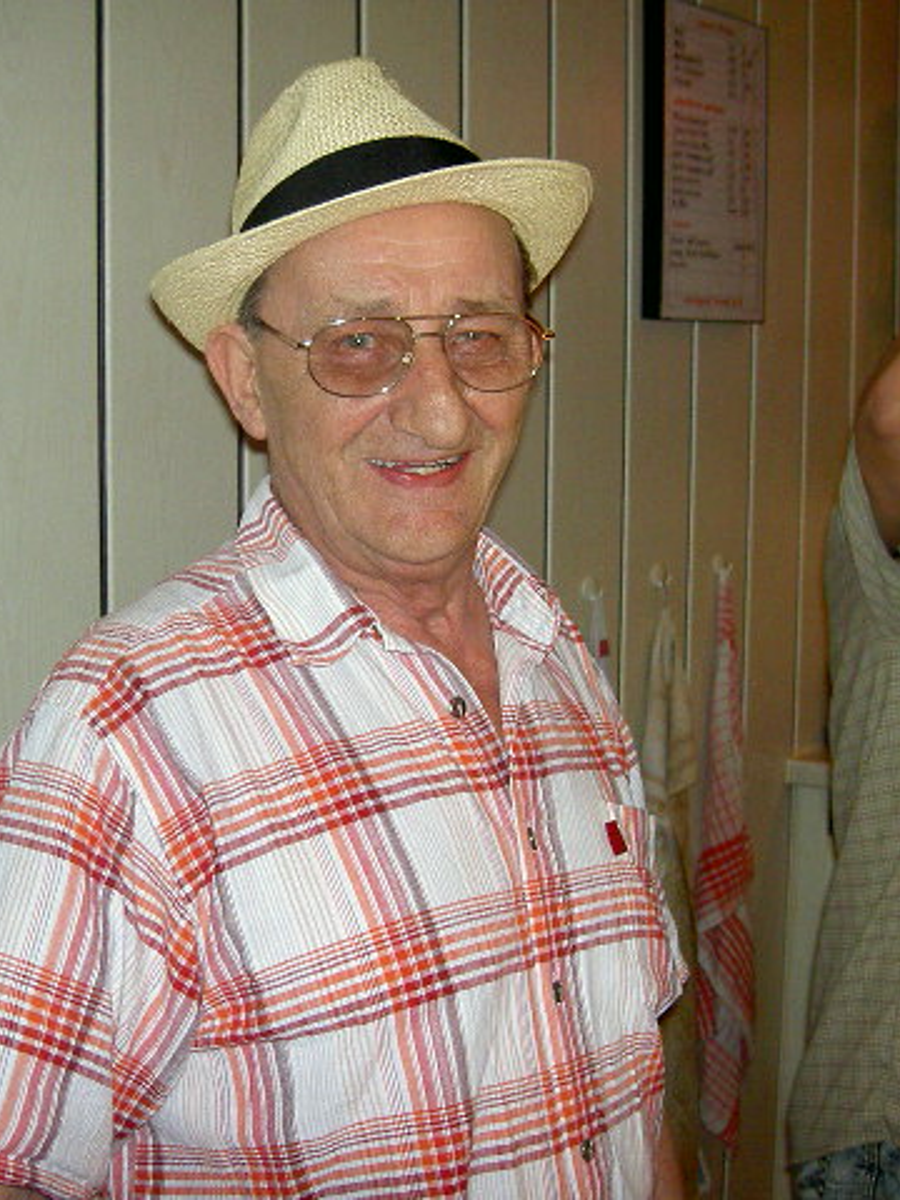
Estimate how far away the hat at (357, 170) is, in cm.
105.5
